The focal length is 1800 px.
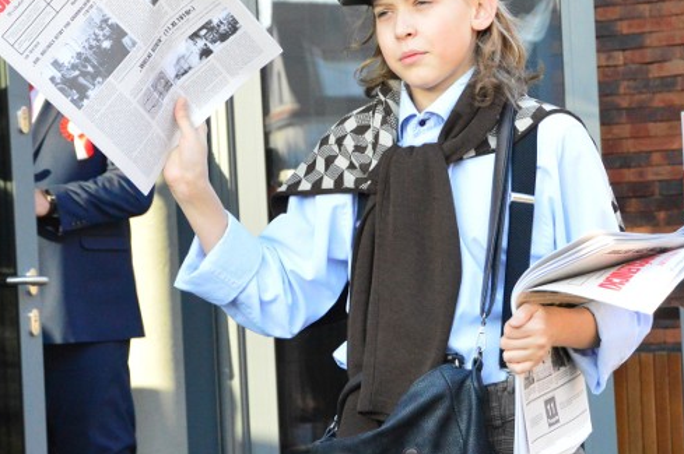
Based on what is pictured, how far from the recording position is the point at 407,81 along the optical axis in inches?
111

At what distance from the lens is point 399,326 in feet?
8.75

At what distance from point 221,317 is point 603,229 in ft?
10.9

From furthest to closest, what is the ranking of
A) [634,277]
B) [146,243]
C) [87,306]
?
[146,243] > [87,306] > [634,277]

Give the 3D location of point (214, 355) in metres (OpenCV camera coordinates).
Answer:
(-0.42, 0.42, 5.91)

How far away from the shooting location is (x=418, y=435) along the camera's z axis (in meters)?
2.56

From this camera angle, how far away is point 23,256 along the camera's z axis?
196 inches

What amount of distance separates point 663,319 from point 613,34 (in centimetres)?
129

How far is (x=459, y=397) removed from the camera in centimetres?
257

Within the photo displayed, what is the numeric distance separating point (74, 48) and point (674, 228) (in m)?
4.81

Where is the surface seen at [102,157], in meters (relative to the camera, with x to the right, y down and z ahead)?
(-0.72, -0.21, 5.46)

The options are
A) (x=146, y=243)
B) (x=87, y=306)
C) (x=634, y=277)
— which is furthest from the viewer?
(x=146, y=243)

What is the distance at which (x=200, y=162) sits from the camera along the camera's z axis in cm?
278

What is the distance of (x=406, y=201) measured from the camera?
271 cm

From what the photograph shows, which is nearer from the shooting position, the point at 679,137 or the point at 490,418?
the point at 490,418

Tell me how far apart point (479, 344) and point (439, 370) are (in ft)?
0.32

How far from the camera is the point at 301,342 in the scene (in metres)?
5.92

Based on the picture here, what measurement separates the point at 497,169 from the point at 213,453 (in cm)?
339

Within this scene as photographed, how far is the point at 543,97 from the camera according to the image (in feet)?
19.6

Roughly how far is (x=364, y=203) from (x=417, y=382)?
0.40 meters

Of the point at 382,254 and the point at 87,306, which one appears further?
the point at 87,306

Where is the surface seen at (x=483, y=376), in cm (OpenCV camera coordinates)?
(21, 22, 265)

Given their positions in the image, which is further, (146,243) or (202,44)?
(146,243)
